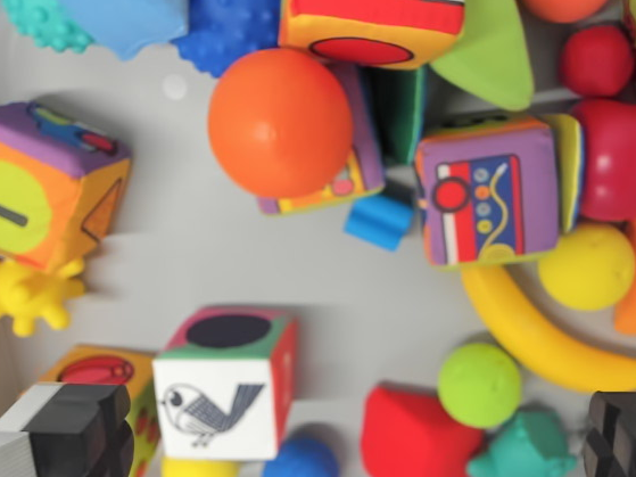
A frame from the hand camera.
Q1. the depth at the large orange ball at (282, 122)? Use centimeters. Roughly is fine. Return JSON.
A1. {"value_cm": 26}

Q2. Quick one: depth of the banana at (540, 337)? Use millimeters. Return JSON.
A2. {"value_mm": 417}

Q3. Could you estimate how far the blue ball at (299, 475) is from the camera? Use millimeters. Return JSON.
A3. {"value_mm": 442}

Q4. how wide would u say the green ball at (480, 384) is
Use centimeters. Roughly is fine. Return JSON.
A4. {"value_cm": 6}

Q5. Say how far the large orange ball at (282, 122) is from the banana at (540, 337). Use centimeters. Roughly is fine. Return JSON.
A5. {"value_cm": 26}

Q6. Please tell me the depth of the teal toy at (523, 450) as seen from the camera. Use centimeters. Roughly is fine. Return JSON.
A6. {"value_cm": 43}

